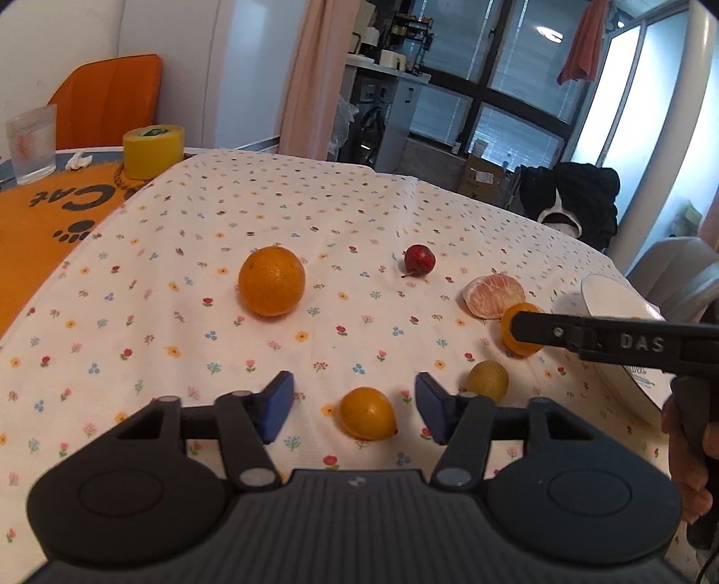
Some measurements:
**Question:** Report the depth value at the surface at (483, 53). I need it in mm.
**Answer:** 1974

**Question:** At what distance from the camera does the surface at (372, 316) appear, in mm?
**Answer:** 220

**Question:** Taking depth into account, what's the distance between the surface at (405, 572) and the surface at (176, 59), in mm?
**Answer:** 1041

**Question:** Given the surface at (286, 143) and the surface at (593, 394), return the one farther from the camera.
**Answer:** surface at (286, 143)

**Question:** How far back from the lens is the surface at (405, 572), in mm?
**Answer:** 36

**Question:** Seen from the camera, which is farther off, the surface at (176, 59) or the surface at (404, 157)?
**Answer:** surface at (404, 157)

